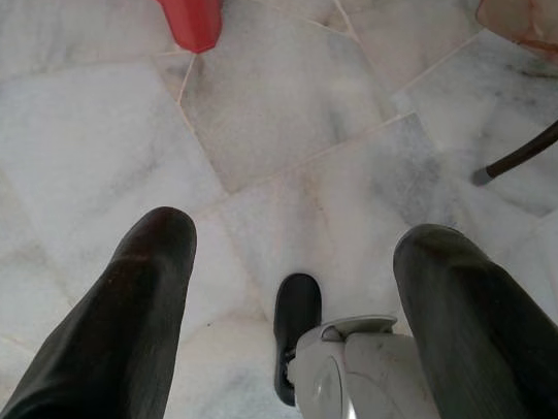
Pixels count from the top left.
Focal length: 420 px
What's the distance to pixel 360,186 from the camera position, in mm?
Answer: 677 mm
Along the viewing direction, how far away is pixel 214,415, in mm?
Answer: 625 mm
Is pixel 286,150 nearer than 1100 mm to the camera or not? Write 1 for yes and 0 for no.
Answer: 1
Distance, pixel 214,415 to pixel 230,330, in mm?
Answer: 129 mm
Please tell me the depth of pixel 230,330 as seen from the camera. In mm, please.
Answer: 638 mm
